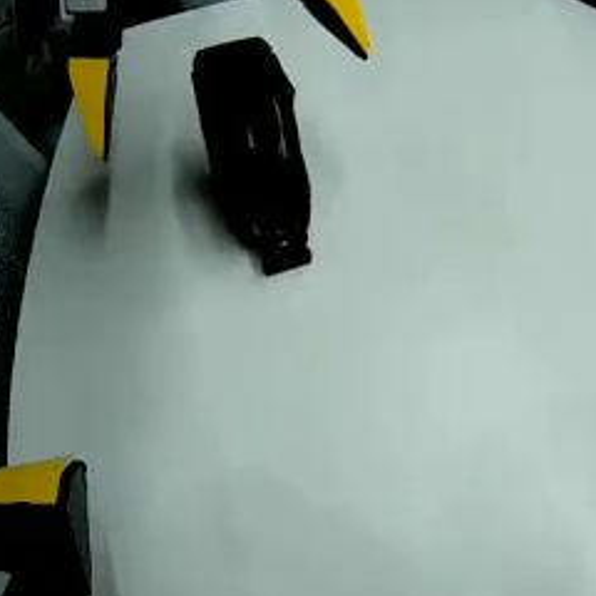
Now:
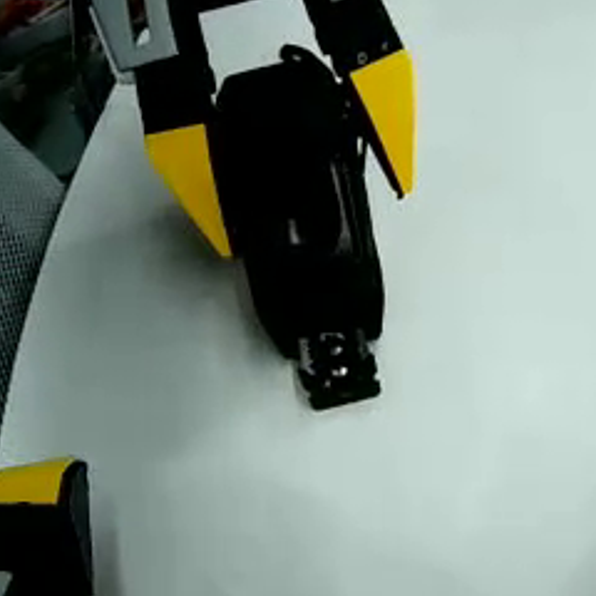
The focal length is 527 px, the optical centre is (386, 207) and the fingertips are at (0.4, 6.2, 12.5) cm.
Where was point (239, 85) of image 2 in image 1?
[206, 54]
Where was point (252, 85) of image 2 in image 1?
[220, 58]
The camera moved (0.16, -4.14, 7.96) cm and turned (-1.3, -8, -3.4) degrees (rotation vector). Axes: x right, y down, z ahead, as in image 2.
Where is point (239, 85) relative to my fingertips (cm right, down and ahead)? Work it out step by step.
Match in image 1: (206, 54)
Lens distortion: too large to triangulate
Depth ≈ 17.2 cm
Right of the camera ≈ -5.0 cm
Down from the camera ≈ -4.2 cm
From the fingertips = (right, down, depth) - fingertips = (-5.0, -4.2, 17.2) - (0.4, 6.2, 12.5) = (-5.4, -10.4, 4.7) cm
Is that point where the fingertips would close? no
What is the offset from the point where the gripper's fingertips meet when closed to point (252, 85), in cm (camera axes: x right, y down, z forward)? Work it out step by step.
Match in image 1: (220, 58)
Lens distortion: too large to triangulate
Depth ≈ 17.1 cm
Right of the camera ≈ -4.6 cm
Down from the camera ≈ -4.1 cm
From the fingertips = (right, down, depth) - fingertips = (-4.6, -4.1, 17.1) - (0.4, 6.2, 12.5) = (-5.0, -10.3, 4.6) cm
Is that point where the fingertips would close? no
